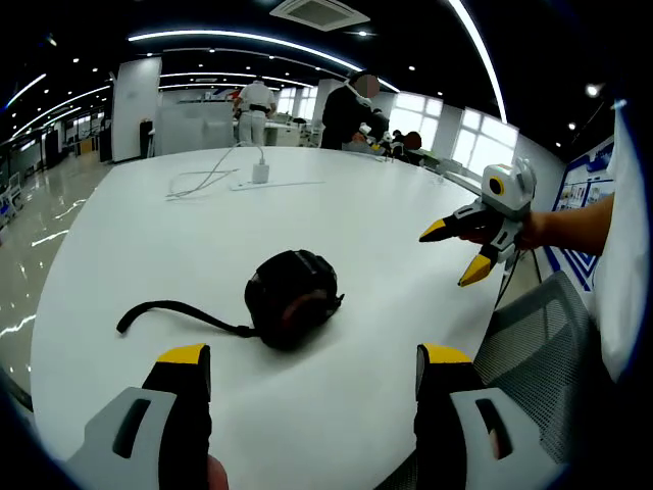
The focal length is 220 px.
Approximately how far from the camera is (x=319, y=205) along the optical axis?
499 mm

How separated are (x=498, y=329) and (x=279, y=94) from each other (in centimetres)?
758.2

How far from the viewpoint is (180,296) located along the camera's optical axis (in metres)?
0.214

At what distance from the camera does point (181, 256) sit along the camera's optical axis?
26.9 centimetres

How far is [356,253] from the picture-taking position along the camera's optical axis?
1.180 ft

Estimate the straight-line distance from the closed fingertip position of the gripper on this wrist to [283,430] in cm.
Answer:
9.5

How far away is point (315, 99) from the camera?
17.599 feet

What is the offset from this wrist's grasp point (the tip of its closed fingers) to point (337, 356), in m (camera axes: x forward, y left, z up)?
(0.083, -0.013, -0.050)

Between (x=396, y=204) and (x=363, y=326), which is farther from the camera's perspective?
(x=396, y=204)

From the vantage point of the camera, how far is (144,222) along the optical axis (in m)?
0.315

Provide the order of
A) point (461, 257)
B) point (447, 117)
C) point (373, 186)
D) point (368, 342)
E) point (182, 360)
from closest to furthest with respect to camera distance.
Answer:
1. point (182, 360)
2. point (368, 342)
3. point (461, 257)
4. point (373, 186)
5. point (447, 117)

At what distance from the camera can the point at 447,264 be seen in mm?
391

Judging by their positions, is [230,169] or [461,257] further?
[230,169]

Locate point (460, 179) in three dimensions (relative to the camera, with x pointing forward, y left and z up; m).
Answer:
(2.483, -1.974, 0.988)

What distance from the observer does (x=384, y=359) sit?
202 mm

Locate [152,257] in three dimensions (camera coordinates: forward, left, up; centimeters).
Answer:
(25.0, 25.0, -1.3)

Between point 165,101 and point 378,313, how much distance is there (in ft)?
22.711

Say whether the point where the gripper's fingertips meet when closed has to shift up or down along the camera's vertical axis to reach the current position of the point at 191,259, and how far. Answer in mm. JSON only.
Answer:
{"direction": "up", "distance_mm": 43}

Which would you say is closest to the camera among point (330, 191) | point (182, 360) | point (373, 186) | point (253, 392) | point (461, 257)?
point (182, 360)

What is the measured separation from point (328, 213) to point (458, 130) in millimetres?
5592

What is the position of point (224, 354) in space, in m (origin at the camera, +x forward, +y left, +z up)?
(0.174, 0.092, -0.101)

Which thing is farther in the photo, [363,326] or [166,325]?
[363,326]

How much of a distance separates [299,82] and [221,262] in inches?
277.48

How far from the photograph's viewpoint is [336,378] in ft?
0.587

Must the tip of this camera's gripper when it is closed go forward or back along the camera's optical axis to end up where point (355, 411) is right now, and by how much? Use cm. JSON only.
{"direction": "forward", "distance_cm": 3.6}

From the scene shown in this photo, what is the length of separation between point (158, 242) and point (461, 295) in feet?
1.709

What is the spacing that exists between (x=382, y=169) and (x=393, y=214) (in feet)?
2.154
